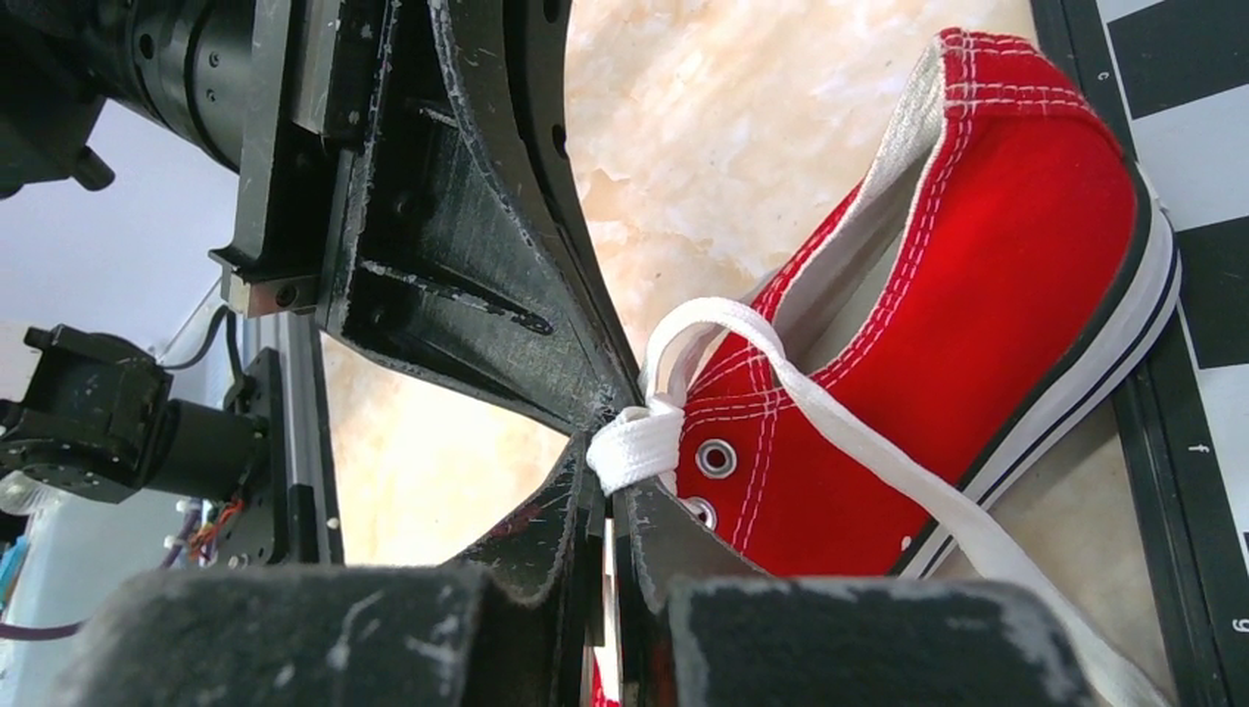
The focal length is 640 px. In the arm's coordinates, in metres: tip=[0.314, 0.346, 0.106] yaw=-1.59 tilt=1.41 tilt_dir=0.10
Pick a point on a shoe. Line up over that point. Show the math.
Shoe: at (956, 317)
Going straight down, the gripper lands at: (772, 525)
Error right in the picture ~ 0.076 m
Error up in the picture ~ 0.020 m
Picture right, in the arm's axes = (cos(yaw), sin(yaw)) = (cos(-1.59), sin(-1.59)) = (-0.019, -1.000)
Picture up, in the arm's axes = (-sin(yaw), cos(yaw)) = (1.000, -0.019)
Move = error right * picture right + error up * picture up = 0.076 * (-0.019, -1.000) + 0.020 * (1.000, -0.019) = (0.019, -0.076) m
Goal = tip + move = (0.314, 0.346) + (0.019, -0.076) = (0.333, 0.270) m
Distance to move = sqrt(0.019**2 + (-0.076)**2) = 0.078 m
Lined up to begin with (within 0.02 m)? 0.078 >= 0.02, so no
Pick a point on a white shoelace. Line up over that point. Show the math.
White shoelace: at (635, 442)
Going straight down, the gripper lands at: (772, 525)
Error right in the picture ~ 0.017 m (measured in the arm's xy plane; from this camera angle, the point appears left of the landing spot)
Error up in the picture ~ -0.008 m (measured in the arm's xy plane; from this camera angle, the point appears above the landing spot)
Picture right, in the arm's axes = (cos(yaw), sin(yaw)) = (cos(-1.59), sin(-1.59)) = (-0.019, -1.000)
Picture up, in the arm's axes = (-sin(yaw), cos(yaw)) = (1.000, -0.019)
Move = error right * picture right + error up * picture up = 0.017 * (-0.019, -1.000) + (-0.008) * (1.000, -0.019) = (-0.008, -0.017) m
Goal = tip + move = (0.314, 0.346) + (-0.008, -0.017) = (0.306, 0.329) m
Distance to move = sqrt((-0.008)**2 + (-0.017)**2) = 0.019 m
Lined up to begin with (within 0.02 m)? 0.019 < 0.02, so yes
